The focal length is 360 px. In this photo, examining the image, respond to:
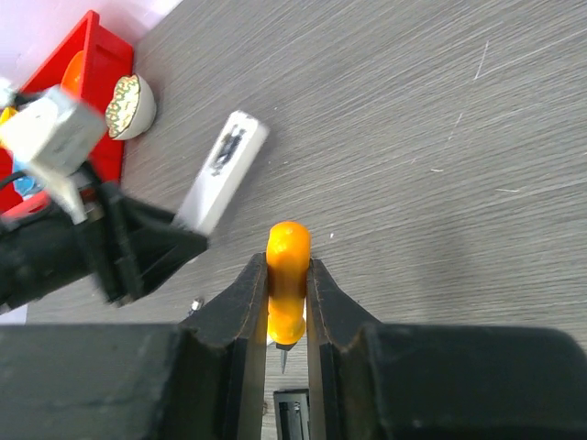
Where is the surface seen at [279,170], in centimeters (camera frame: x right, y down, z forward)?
(-1.5, -4.8, 34.7)

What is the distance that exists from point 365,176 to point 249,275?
0.638 ft

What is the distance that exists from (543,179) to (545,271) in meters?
0.055

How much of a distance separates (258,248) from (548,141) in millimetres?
242

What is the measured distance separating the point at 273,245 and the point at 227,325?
2.05 inches

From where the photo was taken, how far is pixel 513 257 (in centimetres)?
21.5

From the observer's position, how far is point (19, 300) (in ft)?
0.751

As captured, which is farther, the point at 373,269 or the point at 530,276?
the point at 373,269

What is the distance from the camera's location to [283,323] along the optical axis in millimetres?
141

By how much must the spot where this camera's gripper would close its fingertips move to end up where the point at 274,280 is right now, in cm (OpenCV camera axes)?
(-0.5, 0.4, -1.9)

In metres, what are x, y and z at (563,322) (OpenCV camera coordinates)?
(0.147, 0.056, 0.195)

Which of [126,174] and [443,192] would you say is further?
[126,174]

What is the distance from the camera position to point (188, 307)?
1.301ft

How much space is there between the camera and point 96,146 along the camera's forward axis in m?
0.518

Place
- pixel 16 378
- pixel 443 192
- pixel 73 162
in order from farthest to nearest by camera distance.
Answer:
pixel 443 192 > pixel 73 162 > pixel 16 378

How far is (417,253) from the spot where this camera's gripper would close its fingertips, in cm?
13.5

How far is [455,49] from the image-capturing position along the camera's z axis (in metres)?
0.260

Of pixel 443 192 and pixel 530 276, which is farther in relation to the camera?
pixel 443 192

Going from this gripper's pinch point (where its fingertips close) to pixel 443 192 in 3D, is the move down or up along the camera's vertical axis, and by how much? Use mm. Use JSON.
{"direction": "up", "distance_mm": 36}

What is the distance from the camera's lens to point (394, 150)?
27.6 cm

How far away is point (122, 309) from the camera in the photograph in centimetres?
48.3

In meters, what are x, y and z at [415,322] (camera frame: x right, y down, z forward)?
(0.082, 0.070, 0.244)

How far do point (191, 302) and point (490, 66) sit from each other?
35.0 cm

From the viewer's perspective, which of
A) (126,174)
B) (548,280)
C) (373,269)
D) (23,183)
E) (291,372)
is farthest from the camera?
(23,183)

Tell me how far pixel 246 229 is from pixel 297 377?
0.146 m

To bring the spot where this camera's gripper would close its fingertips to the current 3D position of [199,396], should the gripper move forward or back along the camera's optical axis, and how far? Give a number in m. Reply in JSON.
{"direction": "back", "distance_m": 0.101}

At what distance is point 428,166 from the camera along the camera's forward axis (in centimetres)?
25.7
